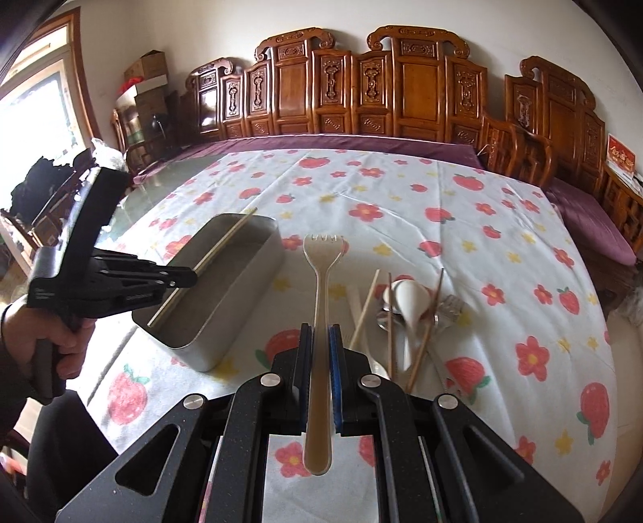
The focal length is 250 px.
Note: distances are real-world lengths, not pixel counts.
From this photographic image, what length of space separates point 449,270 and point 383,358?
0.153m

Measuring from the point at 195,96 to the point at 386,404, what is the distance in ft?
6.887

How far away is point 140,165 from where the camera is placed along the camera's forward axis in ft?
4.291

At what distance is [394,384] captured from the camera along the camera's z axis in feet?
0.249

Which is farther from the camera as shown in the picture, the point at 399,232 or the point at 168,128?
the point at 168,128

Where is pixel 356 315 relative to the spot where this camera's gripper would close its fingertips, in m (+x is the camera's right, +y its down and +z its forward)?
(0.038, 0.011, 0.135)

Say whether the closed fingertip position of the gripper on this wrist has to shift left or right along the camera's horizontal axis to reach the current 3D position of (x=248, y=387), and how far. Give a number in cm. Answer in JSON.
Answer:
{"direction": "left", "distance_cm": 2.5}

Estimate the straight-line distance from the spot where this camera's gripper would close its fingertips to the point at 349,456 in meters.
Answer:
0.123

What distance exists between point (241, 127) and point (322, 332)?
1.669m

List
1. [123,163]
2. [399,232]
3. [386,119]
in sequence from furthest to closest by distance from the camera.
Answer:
[123,163]
[386,119]
[399,232]

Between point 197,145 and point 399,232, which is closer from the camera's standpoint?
point 399,232

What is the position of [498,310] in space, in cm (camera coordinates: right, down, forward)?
(21.4, 4.7, 23.9)

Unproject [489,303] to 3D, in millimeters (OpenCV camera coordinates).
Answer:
(204, 39, 247)

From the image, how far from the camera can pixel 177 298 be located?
0.978ft

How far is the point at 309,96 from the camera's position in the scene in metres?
1.120

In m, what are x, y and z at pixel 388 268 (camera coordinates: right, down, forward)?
(0.086, -0.004, 0.306)

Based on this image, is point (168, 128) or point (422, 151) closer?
point (422, 151)

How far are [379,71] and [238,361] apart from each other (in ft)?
4.397

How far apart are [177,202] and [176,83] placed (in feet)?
5.832

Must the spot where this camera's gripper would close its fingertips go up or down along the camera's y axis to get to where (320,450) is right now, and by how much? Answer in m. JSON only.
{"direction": "down", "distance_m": 0.034}

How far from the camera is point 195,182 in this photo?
0.620m

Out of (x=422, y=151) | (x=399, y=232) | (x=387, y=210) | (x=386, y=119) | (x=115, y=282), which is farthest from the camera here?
(x=386, y=119)

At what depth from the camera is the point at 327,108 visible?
112.7 centimetres

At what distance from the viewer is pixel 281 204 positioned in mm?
448

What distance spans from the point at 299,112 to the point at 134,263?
1338 mm

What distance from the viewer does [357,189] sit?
46.1 cm

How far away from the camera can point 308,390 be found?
8.0 cm
